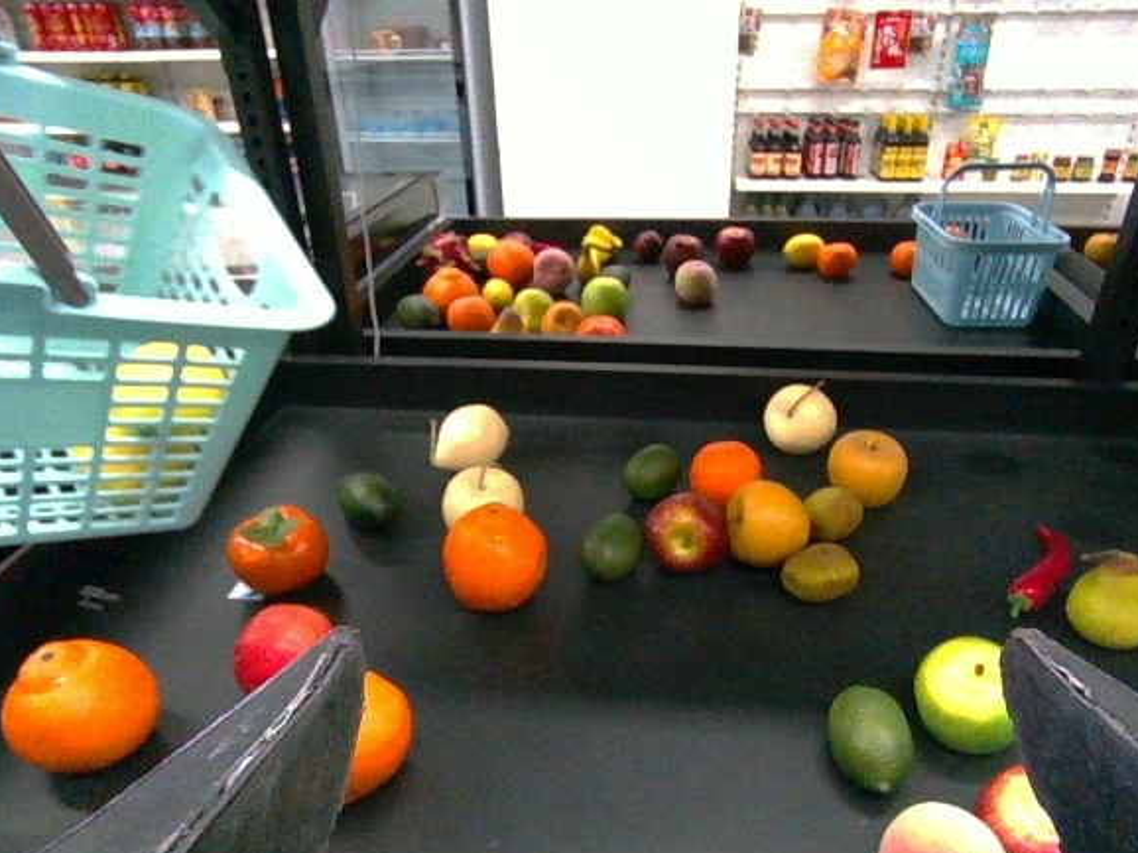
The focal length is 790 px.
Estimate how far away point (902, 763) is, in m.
0.560
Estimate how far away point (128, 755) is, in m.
0.601
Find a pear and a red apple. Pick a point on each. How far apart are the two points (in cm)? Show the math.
Pear: at (1117, 601), depth ≈ 67.9 cm
Red apple: at (686, 530), depth ≈ 76.6 cm
Offset in the image plane ≈ 37.4 cm
Depth offset = 76.6 − 67.9 = 8.7 cm
Distance = √(offset in the image plane² + depth offset²) = √(37.4² + 8.7²) = 38.4 cm
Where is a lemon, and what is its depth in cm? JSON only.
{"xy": [768, 523], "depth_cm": 77.2}
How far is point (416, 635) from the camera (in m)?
0.718
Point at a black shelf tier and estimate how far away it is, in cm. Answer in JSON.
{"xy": [595, 747], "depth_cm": 60.7}
